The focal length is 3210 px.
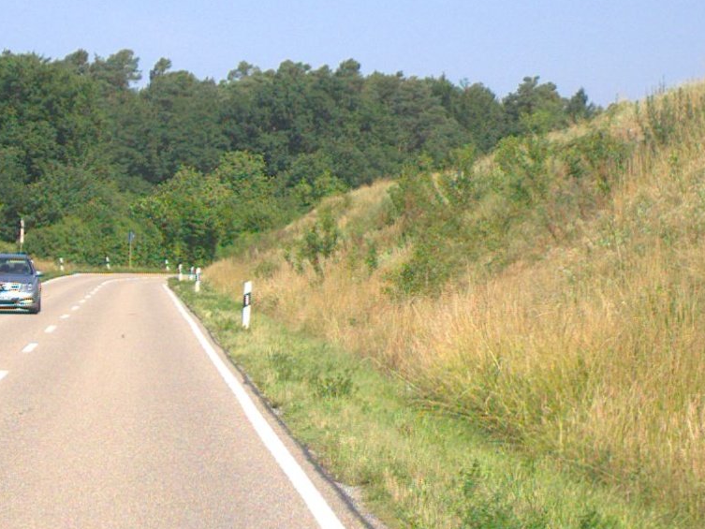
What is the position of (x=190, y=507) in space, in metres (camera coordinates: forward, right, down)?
(18.45, -0.93, 1.39)

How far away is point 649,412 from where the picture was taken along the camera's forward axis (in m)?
22.2

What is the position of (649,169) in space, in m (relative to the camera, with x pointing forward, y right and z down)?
(47.57, 4.37, -1.39)

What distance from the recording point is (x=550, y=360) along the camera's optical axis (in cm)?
2592

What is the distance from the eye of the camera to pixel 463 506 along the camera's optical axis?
18.0m

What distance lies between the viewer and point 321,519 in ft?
58.5

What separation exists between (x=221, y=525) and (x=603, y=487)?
298 cm

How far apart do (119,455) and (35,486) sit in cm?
299

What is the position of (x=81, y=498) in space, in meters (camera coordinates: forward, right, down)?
(18.94, -1.60, 1.38)

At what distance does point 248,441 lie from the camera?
24770mm

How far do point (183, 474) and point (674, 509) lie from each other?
4.18 meters

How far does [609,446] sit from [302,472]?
2.58 metres

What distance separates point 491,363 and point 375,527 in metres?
12.3

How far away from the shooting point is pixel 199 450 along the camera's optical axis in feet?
77.1

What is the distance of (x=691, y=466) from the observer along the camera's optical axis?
20211mm

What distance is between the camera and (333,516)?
18.1 metres

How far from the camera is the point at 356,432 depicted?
25.4 m
